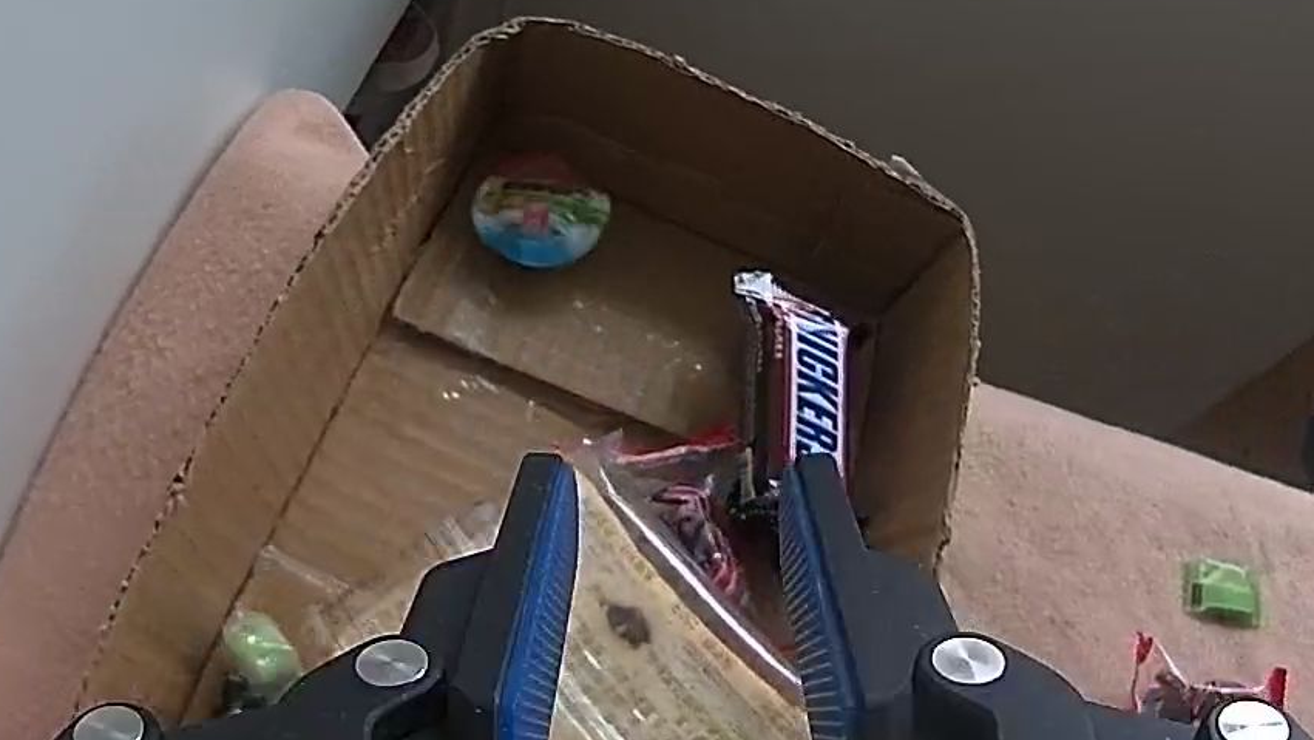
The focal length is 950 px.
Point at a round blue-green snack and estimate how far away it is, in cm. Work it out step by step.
Position in the image: (539, 212)
Endpoints: (488, 176), (587, 252)
Apparent span = sqrt((587 - 488)**2 + (252 - 176)**2) = 125 px
Real span ~ 4.1 cm
Distance = focal length * real span / apparent span = 950 * 4.1 / 125 = 31.2 cm
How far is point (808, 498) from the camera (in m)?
0.111
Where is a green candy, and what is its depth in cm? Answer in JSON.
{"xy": [1223, 590], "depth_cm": 31.3}
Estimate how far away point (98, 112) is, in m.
0.223
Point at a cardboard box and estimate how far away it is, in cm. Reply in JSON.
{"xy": [914, 325], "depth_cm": 30.3}
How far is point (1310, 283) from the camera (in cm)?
85.7
